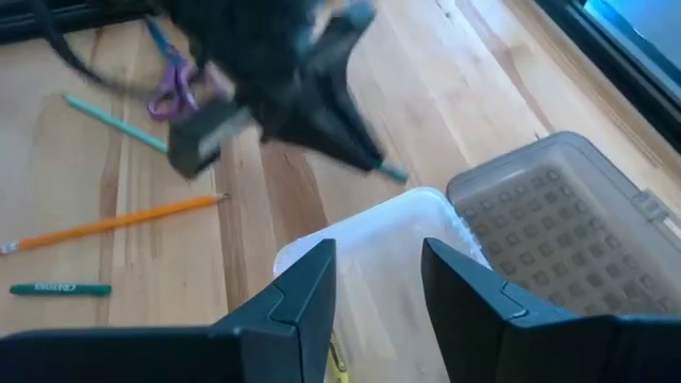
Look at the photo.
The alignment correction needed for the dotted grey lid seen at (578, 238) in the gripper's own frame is 17.0 cm right and 7.2 cm down.
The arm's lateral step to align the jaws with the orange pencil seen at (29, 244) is 27.4 cm left.
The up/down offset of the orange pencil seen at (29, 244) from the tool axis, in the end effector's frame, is 8.5 cm down.
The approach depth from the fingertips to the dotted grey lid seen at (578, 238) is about 14.2 cm.
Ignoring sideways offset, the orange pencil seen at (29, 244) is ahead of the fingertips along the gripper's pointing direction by 15.4 cm.
